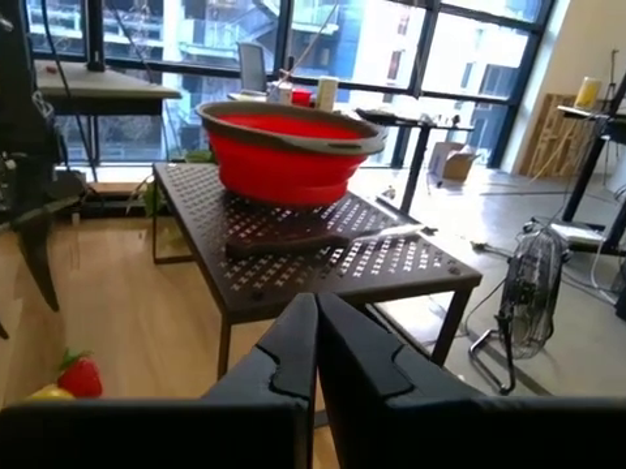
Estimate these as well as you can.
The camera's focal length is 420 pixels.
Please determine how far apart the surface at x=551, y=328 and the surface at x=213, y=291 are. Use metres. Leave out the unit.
2.02
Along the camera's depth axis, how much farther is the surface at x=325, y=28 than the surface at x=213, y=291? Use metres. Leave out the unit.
3.27
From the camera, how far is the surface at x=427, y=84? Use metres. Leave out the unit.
4.29
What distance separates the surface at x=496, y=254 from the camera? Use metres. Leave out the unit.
2.90
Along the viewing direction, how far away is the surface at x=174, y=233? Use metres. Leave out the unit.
0.63
